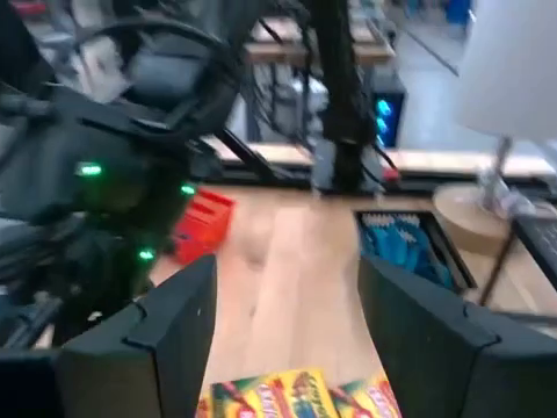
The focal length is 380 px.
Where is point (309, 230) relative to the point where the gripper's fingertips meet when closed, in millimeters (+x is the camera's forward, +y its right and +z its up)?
(474, 42, -15)

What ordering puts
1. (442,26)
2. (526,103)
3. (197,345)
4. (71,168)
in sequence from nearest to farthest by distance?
(197,345) → (71,168) → (526,103) → (442,26)

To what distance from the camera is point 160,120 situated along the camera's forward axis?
0.703ft

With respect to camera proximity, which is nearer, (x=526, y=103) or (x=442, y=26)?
(x=526, y=103)

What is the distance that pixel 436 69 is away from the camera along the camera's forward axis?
4.396 metres

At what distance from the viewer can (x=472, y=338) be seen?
0.064 meters

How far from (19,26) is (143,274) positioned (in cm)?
270.2

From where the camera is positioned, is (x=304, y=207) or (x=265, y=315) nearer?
(x=265, y=315)

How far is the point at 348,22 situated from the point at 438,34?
5249 mm

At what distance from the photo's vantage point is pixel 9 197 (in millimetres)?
191

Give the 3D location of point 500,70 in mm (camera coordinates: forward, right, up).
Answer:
(434, 249, 156)

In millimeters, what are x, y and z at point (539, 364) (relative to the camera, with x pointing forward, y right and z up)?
(51, 34, -20)

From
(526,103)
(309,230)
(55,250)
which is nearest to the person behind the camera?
(55,250)

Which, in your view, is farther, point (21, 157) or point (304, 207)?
point (304, 207)

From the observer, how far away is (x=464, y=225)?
0.538 metres

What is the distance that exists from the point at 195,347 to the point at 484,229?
543mm

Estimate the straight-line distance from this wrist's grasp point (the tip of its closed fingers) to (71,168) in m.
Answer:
0.140

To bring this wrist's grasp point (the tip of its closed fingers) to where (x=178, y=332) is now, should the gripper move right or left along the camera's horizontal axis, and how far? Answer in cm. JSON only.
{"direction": "left", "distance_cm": 2.2}

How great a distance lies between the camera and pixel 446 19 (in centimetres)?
506.4

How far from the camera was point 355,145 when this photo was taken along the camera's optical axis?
65.2 centimetres

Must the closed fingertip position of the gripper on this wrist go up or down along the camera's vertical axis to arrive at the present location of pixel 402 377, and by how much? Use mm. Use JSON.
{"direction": "down", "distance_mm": 19}

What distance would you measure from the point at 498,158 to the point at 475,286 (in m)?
0.204

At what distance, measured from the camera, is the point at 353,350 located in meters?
0.403

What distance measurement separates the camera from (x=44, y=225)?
0.652ft

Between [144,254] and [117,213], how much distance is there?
0.043 metres

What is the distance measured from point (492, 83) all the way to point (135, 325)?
0.495m

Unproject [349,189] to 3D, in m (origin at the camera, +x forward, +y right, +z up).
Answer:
(0.660, 0.122, 0.033)
